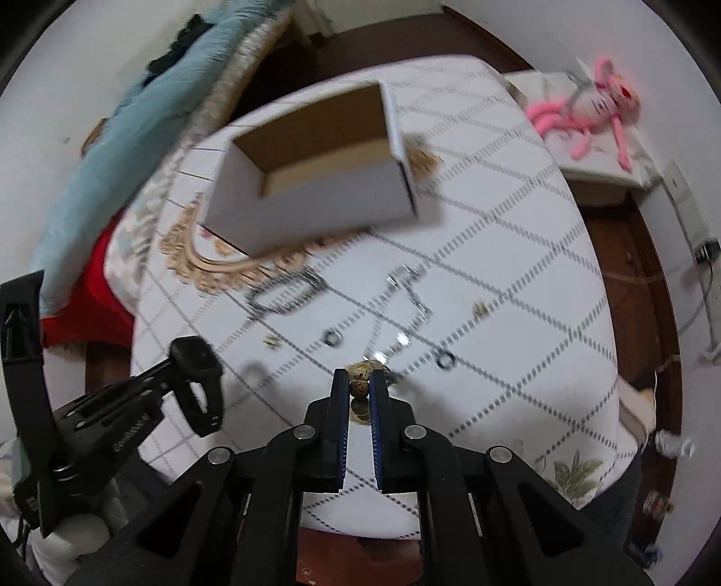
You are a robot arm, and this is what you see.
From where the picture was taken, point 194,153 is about 40.6cm away.
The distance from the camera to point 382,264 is 21.9cm.
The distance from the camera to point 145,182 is 41.3cm.
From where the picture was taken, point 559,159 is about 41.3cm away.
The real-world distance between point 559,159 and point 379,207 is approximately 51.4cm.
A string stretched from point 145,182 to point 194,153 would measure 13.6cm.
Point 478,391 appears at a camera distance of 17.2cm.
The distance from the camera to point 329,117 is 23.2cm.
